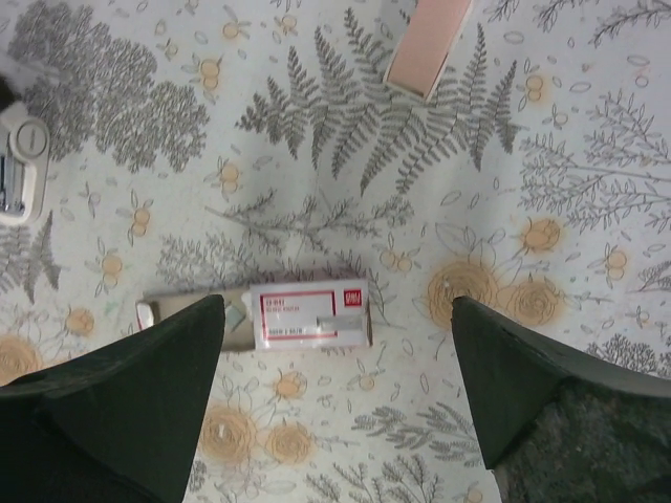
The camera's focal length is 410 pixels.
nearest to cam (pixel (367, 35)|pixel (86, 387)): Pixel (86, 387).
estimated 3D distance, pixel (65, 190) to pixel (86, 387): 0.226 meters.
pixel (288, 218) depth value: 0.241 meters.
pixel (65, 190) depth (from camera): 0.248 meters.
